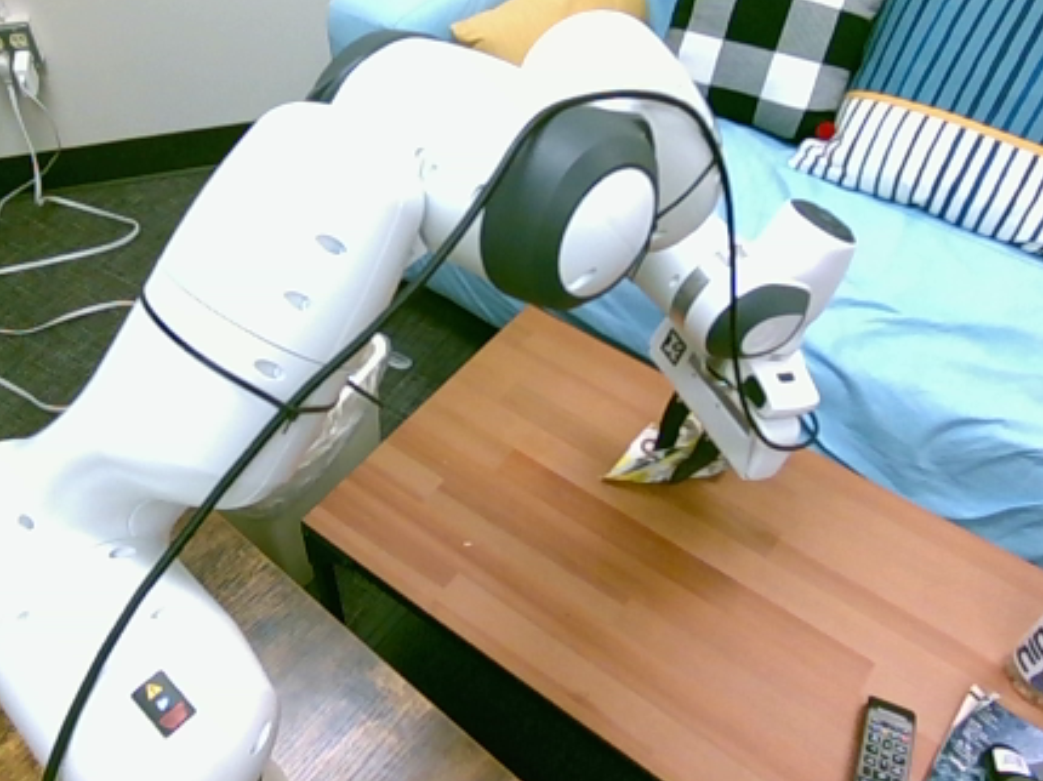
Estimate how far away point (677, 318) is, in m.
0.835
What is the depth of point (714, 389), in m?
0.967
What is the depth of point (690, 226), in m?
0.613
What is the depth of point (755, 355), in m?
0.829
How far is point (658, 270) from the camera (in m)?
0.839
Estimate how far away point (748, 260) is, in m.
0.807
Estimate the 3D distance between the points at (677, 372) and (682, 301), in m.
0.207
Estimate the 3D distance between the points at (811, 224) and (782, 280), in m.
0.059
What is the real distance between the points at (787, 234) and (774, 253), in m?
0.024
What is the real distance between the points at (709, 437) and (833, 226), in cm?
26.3
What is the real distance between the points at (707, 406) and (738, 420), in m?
0.046
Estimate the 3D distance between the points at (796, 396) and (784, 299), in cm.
13.4
